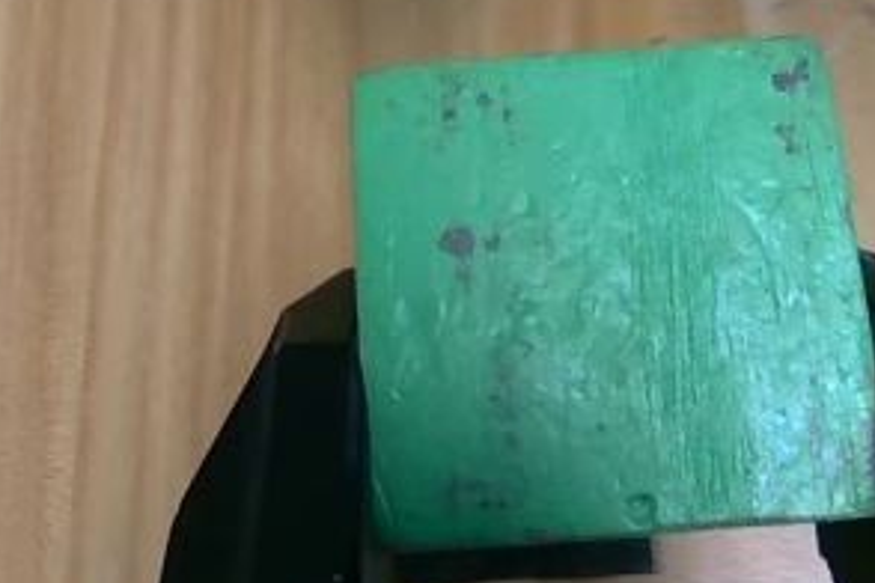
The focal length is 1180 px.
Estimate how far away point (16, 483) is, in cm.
22.2
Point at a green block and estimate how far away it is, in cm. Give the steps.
Location: (611, 292)
Edges: (361, 314), (859, 274)
Apparent size = √((859 − 361)² + (314 − 274)²) = 500 px
Actual size ≈ 4.3 cm
Depth = focal length × actual size ÷ apparent size = 1180 × 4.3 ÷ 500 = 10.1 cm
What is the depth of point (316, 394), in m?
0.10
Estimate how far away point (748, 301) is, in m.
0.10
